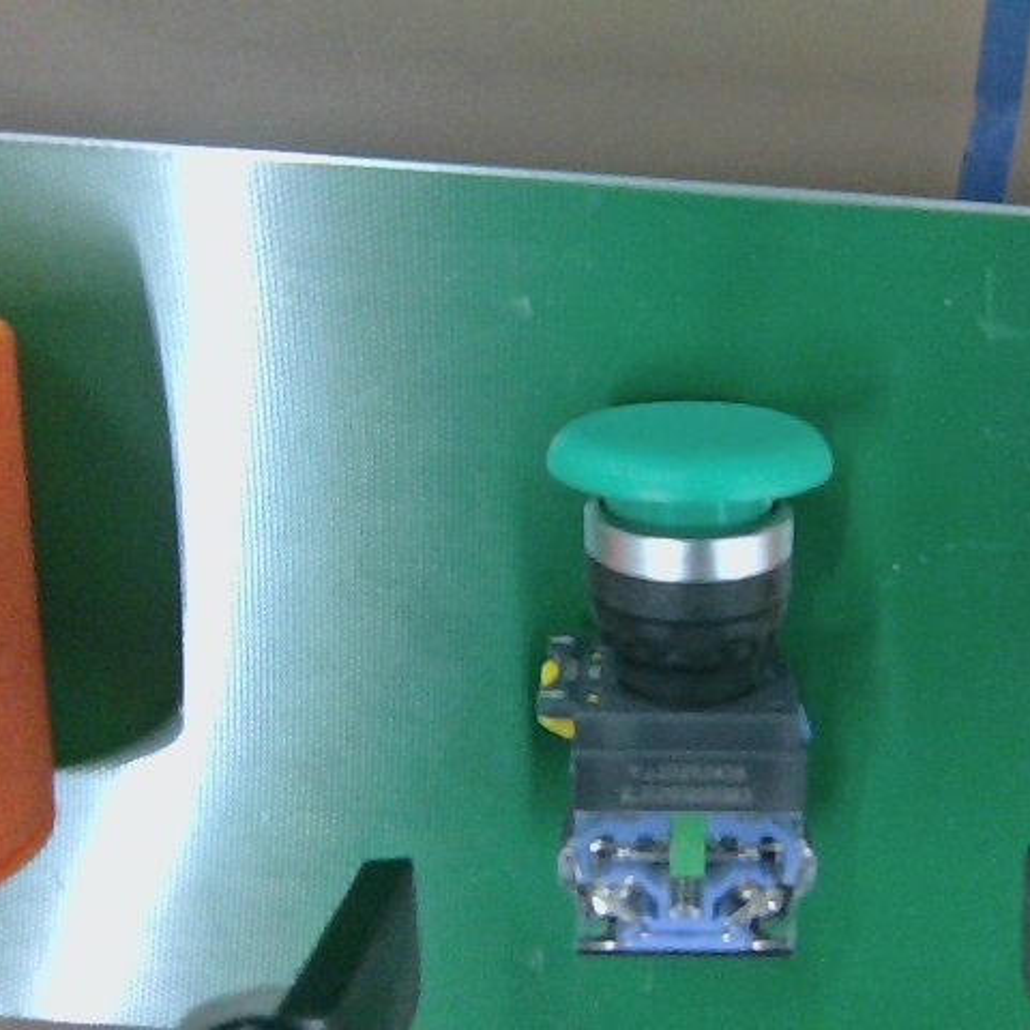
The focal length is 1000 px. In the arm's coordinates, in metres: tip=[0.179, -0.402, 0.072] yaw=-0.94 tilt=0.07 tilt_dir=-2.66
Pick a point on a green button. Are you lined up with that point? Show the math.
Green button: at (674, 466)
Spot straight below the gripper: (712, 874)
Offset right in the picture ≈ -0.005 m
Offset up in the picture ≈ 0.068 m
Picture right, in the arm's axes = (cos(yaw), sin(yaw)) = (cos(-0.94), sin(-0.94)) = (0.590, -0.808)
Picture up, in the arm's axes = (-sin(yaw), cos(yaw)) = (0.808, 0.590)
Move = offset right × picture right + offset up × picture up = -0.005 × (0.590, -0.808) + 0.068 × (0.808, 0.590) = (0.052, 0.044) m
Target = tip + move = (0.179, -0.402) + (0.052, 0.044) = (0.231, -0.358) m
Length of the move = √(0.052² + 0.044²) = 0.068 m
Lined up (within 0.02 m)? 0.068 ≥ 0.02, so no
